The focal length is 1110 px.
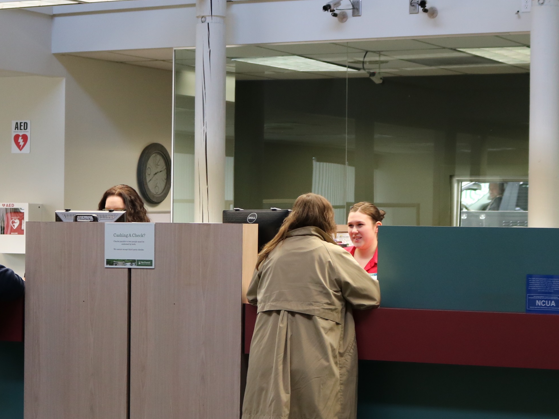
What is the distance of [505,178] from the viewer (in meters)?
8.16

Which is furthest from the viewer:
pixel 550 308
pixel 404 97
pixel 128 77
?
pixel 128 77

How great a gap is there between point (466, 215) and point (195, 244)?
3839 millimetres

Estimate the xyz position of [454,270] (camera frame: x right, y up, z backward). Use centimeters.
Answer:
(74, -26, -468)

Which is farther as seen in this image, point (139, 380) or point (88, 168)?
point (88, 168)

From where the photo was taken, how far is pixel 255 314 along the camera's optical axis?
485 centimetres

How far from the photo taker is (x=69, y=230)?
17.3ft

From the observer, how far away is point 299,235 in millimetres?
4612

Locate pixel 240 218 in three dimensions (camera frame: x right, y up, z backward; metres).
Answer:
(-0.19, -0.04, -5.47)

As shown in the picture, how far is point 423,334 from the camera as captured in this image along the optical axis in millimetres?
4544

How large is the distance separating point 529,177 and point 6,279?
410 cm

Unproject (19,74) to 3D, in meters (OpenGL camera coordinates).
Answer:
(-2.26, 1.17, -9.73)

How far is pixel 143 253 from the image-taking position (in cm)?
508

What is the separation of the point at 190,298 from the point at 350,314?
0.78 m

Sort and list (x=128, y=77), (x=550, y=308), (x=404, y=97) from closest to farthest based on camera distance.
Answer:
(x=550, y=308) → (x=404, y=97) → (x=128, y=77)

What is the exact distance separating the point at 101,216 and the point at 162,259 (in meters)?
0.81

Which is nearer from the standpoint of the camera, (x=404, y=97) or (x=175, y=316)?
(x=175, y=316)

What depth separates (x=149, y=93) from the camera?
10978 millimetres

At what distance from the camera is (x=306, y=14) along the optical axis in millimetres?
8764

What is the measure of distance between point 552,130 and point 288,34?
2278 millimetres

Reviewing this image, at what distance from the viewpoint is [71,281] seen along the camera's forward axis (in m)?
5.23

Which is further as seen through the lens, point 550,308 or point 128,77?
point 128,77

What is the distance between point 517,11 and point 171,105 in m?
4.24
